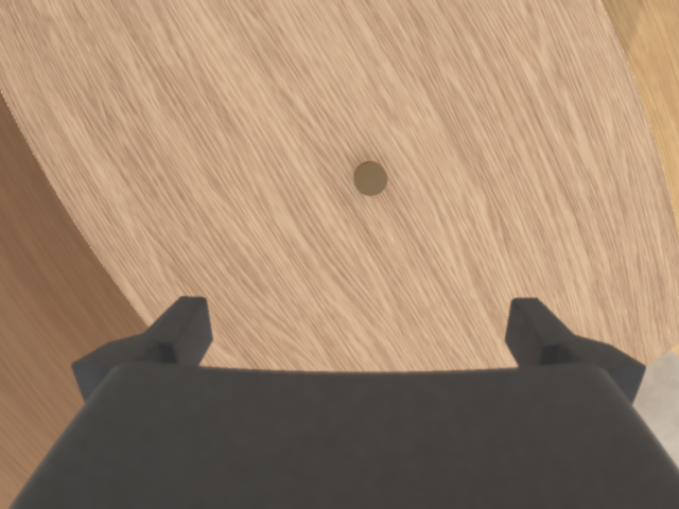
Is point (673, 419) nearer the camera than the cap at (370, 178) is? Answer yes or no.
no
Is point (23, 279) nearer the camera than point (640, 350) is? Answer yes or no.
no
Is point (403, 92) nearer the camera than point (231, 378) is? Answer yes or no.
no
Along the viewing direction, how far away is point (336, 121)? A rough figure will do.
0.37 m
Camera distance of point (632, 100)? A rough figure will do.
0.36 m
